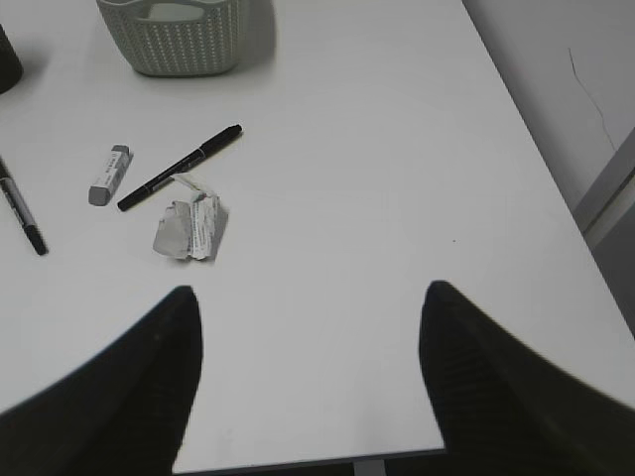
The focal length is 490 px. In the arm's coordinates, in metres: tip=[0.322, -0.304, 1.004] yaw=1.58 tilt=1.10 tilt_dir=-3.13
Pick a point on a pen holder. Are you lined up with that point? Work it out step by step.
Pen holder: pixel (177, 39)
Spot straight below the gripper: below the image
Gap right in the image ≈ -0.128 m
Gap up in the image ≈ 0.385 m
Image right, in the arm's axes = (cos(yaw), sin(yaw)) = (cos(1.58), sin(1.58)) = (-0.009, 1.000)
Image up, in the arm's axes = (-sin(yaw), cos(yaw)) = (-1.000, -0.009)
Move = gap right × image right + gap up × image up = -0.128 × (-0.009, 1.000) + 0.385 × (-1.000, -0.009) = (-0.384, -0.131) m
Target = tip + move = (0.322, -0.304) + (-0.384, -0.131) = (-0.062, -0.435) m
Length of the move = √((-0.384)² + (-0.131)²) = 0.406 m
Lined up (within 0.02 m)? 0.406 ≥ 0.02, so no
